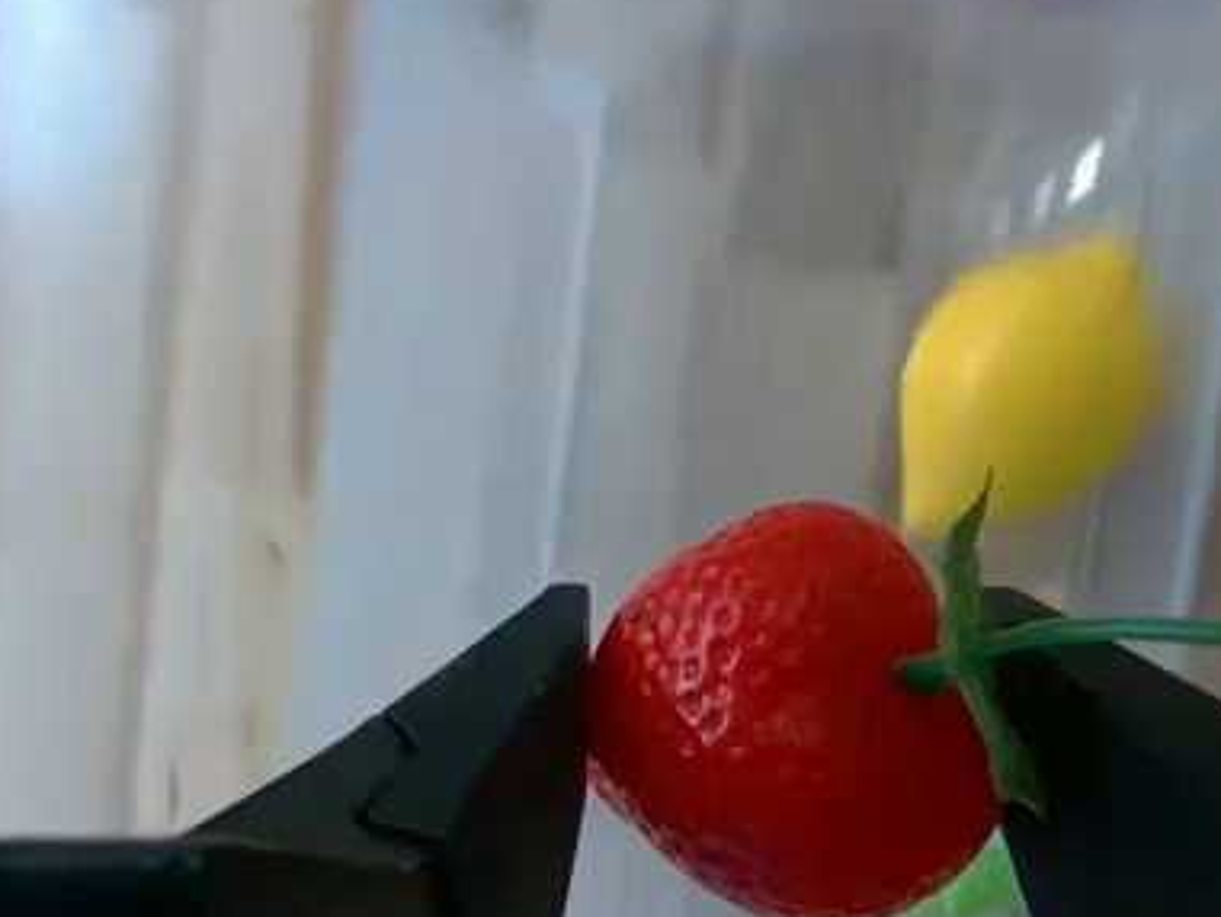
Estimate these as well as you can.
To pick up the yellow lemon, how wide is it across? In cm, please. 4.6
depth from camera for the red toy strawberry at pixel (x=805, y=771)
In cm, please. 8.6
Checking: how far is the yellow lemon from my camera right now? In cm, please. 17.8
